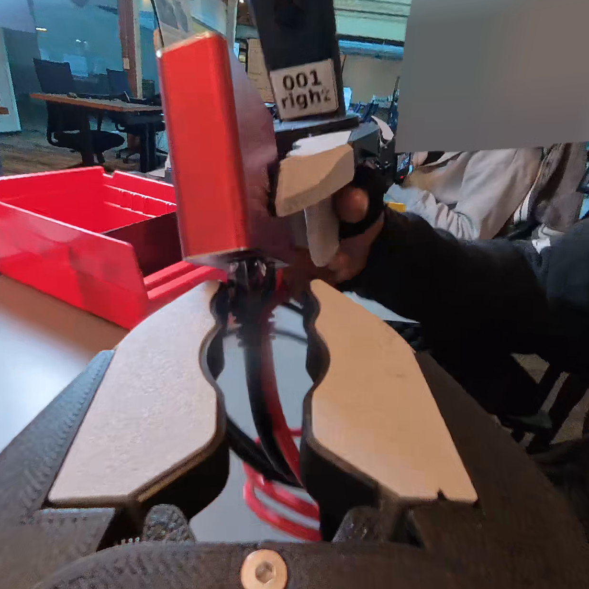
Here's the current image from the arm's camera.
Query: depth from camera for the switch near column 205, row 150
Result: Roughly 0.111 metres from the viewpoint.
Query: between the spot at column 262, row 469 and the spot at column 280, row 310 which is further from camera
Result: Looks like the spot at column 280, row 310.
Query: Is distance camera to the spot at column 408, row 287 smaller than 0.6 metres?
Result: yes
Query: Tell me the distance between the camera and the spot at column 321, row 104.
Result: 0.254 metres.
Query: What's the camera's distance to the spot at column 466, row 403?
Result: It's about 0.083 metres away.
Query: The spot at column 64, row 442 — depth?
Result: Roughly 0.067 metres.
Query: What distance is the spot at column 458, row 445 from the camera at?
Result: 0.073 metres, roughly.
